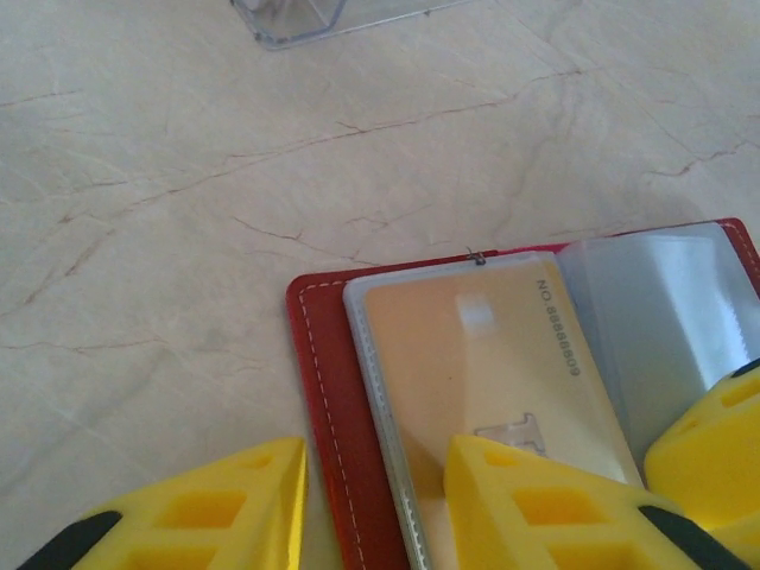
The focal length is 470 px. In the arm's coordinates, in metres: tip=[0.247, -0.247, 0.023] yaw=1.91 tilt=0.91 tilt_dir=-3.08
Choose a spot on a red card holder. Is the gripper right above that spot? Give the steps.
Red card holder: pixel (320, 391)
Where the gripper would land: (370, 463)
Gap right in the picture ≈ -0.011 m
Gap up in the picture ≈ 0.014 m
Picture right, in the arm's axes = (cos(yaw), sin(yaw)) = (cos(1.91), sin(1.91)) = (-0.333, 0.943)
Picture up, in the arm's axes = (-sin(yaw), cos(yaw)) = (-0.943, -0.333)
Move = gap right × picture right + gap up × picture up = -0.011 × (-0.333, 0.943) + 0.014 × (-0.943, -0.333) = (-0.010, -0.015) m
New position = tip + move = (0.247, -0.247) + (-0.010, -0.015) = (0.237, -0.262) m
Length of the move = √((-0.010)² + (-0.015)²) = 0.018 m
Lined up (within 0.02 m)? 0.018 < 0.02, so yes
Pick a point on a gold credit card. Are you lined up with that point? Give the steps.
Gold credit card: pixel (500, 356)
Where the gripper would land: (370, 463)
Gap right in the picture ≈ 0.029 m
Gap up in the picture ≈ 0.023 m
Picture right, in the arm's axes = (cos(yaw), sin(yaw)) = (cos(1.91), sin(1.91)) = (-0.333, 0.943)
Picture up, in the arm's axes = (-sin(yaw), cos(yaw)) = (-0.943, -0.333)
Move = gap right × picture right + gap up × picture up = 0.029 × (-0.333, 0.943) + 0.023 × (-0.943, -0.333) = (-0.031, 0.020) m
New position = tip + move = (0.247, -0.247) + (-0.031, 0.020) = (0.216, -0.227) m
Length of the move = √((-0.031)² + 0.020²) = 0.037 m
Lined up (within 0.02 m)? 0.037 ≥ 0.02, so no
